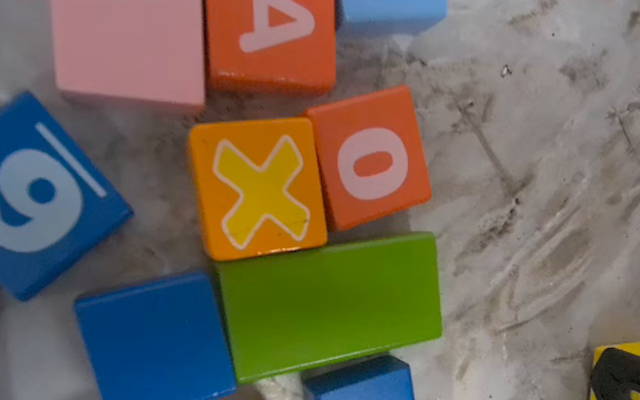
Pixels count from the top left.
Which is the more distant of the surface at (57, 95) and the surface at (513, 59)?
the surface at (513, 59)
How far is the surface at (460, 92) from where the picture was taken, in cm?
17.0cm
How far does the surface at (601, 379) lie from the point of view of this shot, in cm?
16.9cm
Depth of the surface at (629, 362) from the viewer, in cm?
16.1cm
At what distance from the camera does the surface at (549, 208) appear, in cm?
17.9cm
